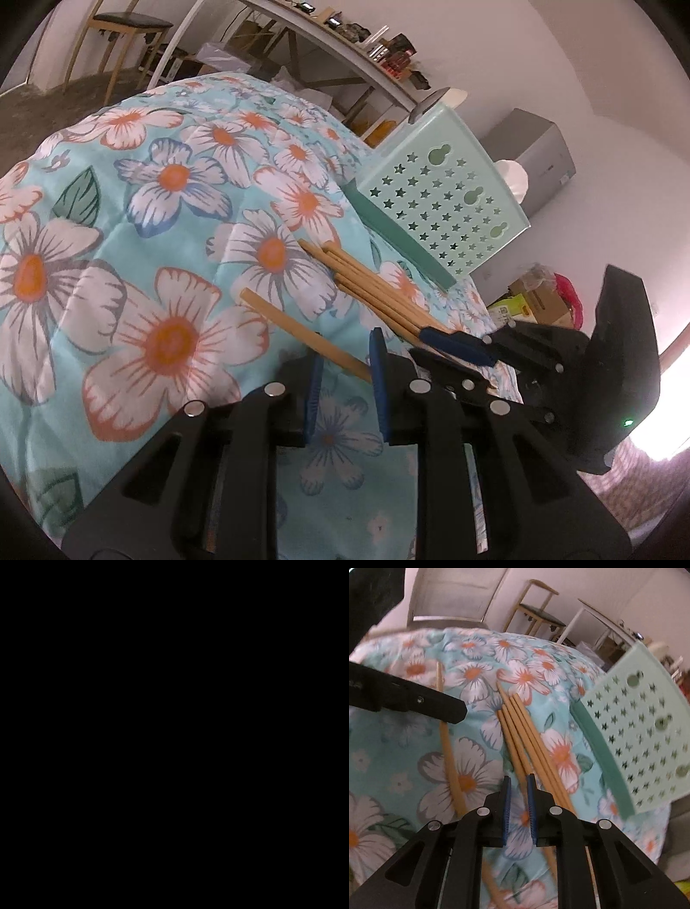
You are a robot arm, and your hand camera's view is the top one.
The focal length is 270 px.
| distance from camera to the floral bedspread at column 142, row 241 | 7.9 centimetres |
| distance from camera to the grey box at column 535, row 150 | 150.3 centimetres |
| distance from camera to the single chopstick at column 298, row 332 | 11.1 centimetres |
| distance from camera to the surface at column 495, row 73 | 157.8 centimetres |
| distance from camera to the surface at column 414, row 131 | 20.6 centimetres |
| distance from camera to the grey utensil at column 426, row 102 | 21.8 centimetres |
